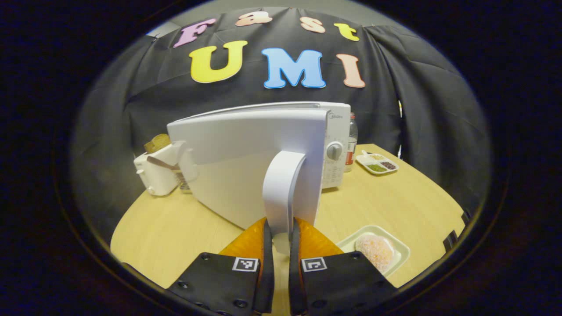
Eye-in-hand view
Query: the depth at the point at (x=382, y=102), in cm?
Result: 73.4 cm
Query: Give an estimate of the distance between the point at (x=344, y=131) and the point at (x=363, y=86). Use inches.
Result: 30.0 in
